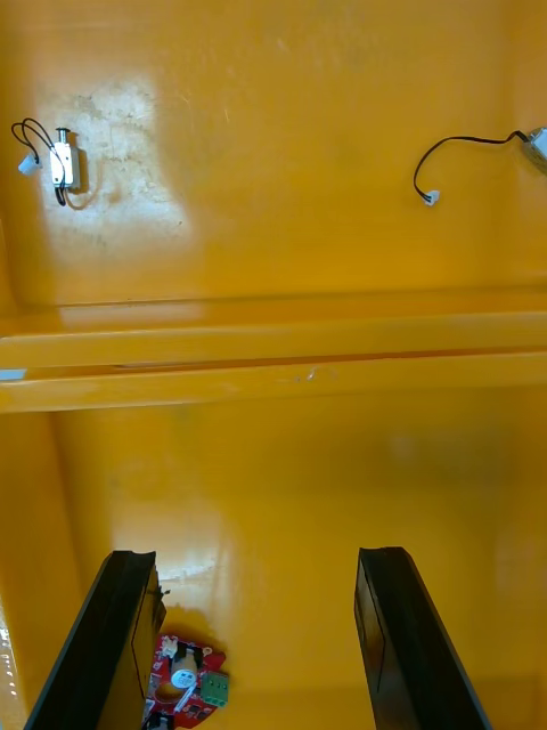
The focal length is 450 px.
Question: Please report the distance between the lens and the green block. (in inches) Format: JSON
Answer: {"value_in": 11.2}

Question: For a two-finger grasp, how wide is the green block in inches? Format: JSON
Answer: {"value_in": 0.7}

